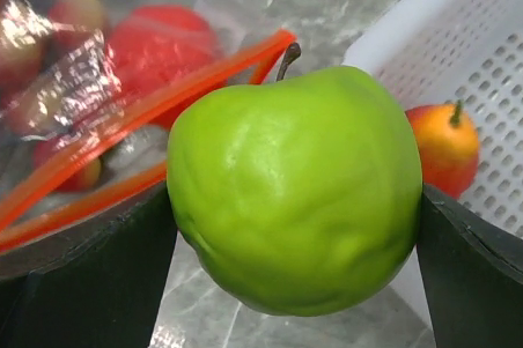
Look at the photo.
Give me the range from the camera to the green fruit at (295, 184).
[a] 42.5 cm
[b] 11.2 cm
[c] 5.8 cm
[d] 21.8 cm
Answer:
[b] 11.2 cm
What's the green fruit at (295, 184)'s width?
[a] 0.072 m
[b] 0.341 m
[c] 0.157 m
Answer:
[a] 0.072 m
